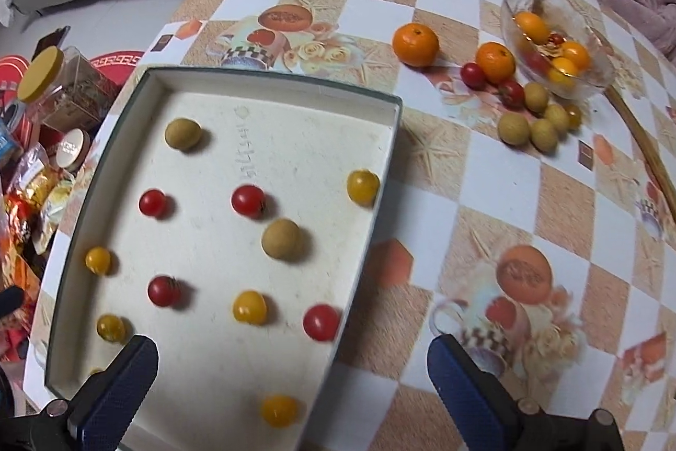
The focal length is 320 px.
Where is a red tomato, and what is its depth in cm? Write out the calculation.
Position in the image: (320, 323)
Endpoints: (315, 340), (326, 304)
Span in pixels = sqrt((326 - 315)^2 + (340 - 304)^2) = 38 px
Real span: about 2.3 cm
Depth = focal length * real span / span in pixels = 320 * 2.3 / 38 = 19.4 cm
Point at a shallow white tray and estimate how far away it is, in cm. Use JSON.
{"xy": [291, 136], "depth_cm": 22.5}
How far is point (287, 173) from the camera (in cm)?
22.0
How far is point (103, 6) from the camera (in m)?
1.15
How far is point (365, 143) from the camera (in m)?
0.22
